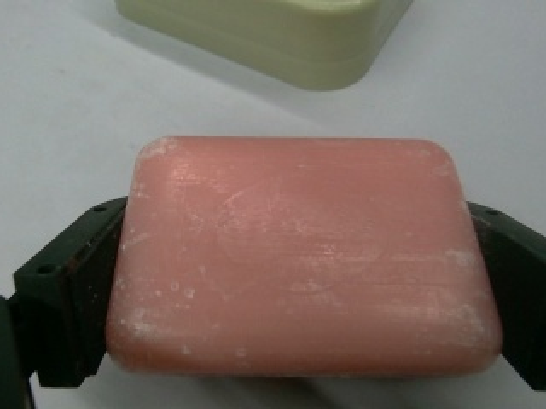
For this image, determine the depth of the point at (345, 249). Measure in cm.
7.3 cm
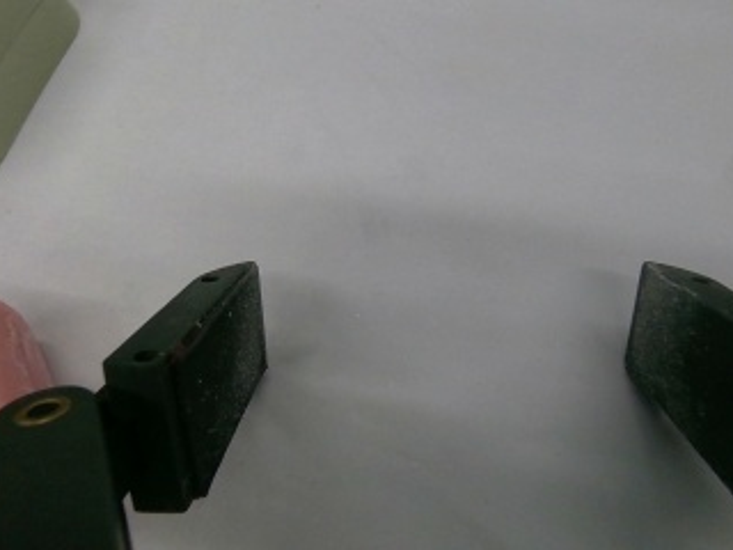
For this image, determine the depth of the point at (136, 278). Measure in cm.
11.8 cm
